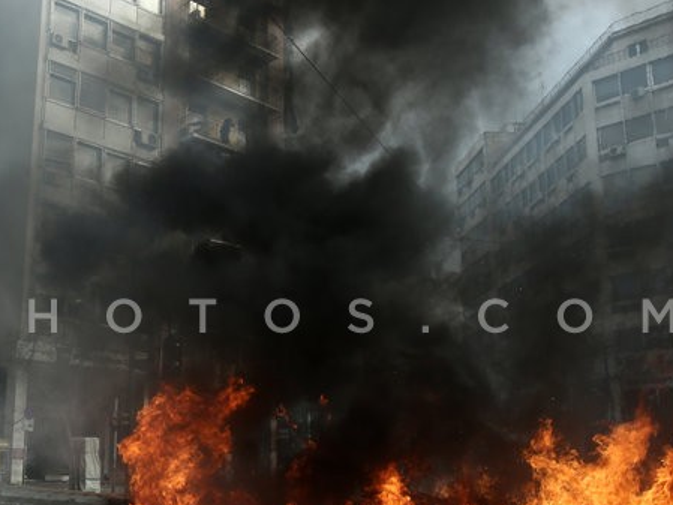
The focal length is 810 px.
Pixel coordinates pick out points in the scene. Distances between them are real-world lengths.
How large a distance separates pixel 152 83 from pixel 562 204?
5.19 m

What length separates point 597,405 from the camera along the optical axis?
25.7 ft

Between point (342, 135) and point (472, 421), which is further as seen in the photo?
point (342, 135)

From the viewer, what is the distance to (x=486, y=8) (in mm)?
8218

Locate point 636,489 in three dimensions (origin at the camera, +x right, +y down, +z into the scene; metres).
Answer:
(1.97, 1.59, 5.72)

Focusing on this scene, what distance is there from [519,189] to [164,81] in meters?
4.31

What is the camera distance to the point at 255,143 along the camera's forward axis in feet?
28.8

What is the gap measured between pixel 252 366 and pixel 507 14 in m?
4.17

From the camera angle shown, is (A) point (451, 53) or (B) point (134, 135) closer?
(A) point (451, 53)

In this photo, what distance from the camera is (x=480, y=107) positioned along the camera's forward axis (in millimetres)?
8864

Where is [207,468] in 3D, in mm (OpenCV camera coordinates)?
(-972, 1633, 5967)

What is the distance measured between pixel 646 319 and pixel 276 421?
12.9 feet

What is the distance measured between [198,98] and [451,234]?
10.6ft

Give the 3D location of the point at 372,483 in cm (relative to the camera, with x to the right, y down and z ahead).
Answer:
(26, 172, 605)

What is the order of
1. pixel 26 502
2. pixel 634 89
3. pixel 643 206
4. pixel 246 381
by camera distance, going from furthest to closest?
pixel 634 89
pixel 643 206
pixel 246 381
pixel 26 502

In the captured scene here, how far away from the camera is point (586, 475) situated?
585 cm

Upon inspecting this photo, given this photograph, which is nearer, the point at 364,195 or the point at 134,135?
the point at 364,195

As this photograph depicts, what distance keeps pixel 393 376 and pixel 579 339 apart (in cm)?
190

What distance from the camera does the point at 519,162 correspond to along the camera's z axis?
9.69 meters

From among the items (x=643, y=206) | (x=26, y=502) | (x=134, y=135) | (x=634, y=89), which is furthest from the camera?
(x=634, y=89)

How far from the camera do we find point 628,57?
12.2 metres

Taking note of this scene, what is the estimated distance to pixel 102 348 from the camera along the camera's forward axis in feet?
33.9

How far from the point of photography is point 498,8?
823 centimetres
